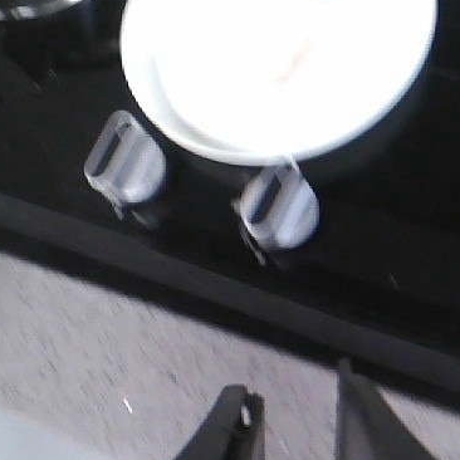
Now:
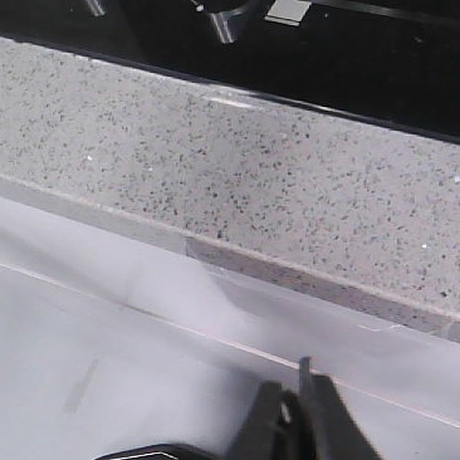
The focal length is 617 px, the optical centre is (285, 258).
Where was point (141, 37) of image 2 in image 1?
[199, 286]
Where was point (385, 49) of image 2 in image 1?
[457, 326]
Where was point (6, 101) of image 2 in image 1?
[66, 351]
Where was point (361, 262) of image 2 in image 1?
out of view
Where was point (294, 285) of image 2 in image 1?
out of view
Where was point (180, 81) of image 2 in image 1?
[242, 342]
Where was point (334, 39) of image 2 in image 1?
[403, 308]
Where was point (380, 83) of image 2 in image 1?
[453, 368]
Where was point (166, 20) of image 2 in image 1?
[225, 268]
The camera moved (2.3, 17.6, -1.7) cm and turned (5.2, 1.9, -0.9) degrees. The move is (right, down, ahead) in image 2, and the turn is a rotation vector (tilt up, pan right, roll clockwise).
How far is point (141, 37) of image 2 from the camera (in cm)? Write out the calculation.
In image 1: (199, 286)
Lens distortion: small
Corrected for the turn = (199, 286) rotated by (-5.2, -1.9, 0.9) degrees = (176, 341)
Shift in y = 341 - 37 = 304 px
Pixels from centre = 341 - 258 = 83 px
Depth = (focal length · move down - pixels from centre · move ahead) / shift = (617 · 17.6 - 83 · (-1.7)) / 304 = (10859.2 - (-141.1)) / 304 = 11000.3 / 304 = 36.2 cm
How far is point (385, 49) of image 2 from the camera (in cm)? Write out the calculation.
In image 1: (457, 326)
Lens distortion: small
Corrected for the turn = (457, 326) rotated by (-5.2, -1.9, 0.9) degrees = (436, 385)
Shift in y = 385 - 49 = 336 px
Pixels from centre = 385 - 258 = 127 px
Depth = (focal length · move down - pixels from centre · move ahead) / shift = (617 · 17.6 - 127 · (-1.7)) / 336 = (10859.2 - (-215.9)) / 336 = 11075.1 / 336 = 33.0 cm
